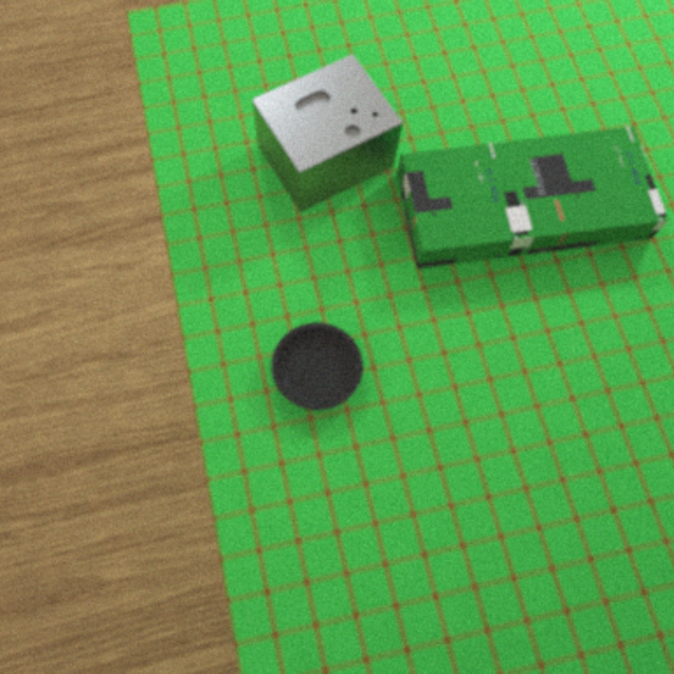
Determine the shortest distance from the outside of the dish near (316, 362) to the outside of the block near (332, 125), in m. 0.11
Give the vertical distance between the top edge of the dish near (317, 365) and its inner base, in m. 0.01
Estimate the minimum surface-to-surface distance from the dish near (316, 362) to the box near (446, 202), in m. 0.09
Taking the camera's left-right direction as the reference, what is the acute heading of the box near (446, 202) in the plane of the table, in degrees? 9
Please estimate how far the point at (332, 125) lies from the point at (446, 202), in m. 0.12
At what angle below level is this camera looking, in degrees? 70
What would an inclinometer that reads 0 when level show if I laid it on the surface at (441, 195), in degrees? 0
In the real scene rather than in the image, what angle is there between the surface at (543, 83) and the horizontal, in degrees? 0
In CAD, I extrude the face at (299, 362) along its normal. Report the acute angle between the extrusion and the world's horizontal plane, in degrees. 90
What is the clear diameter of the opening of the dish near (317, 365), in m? 0.07
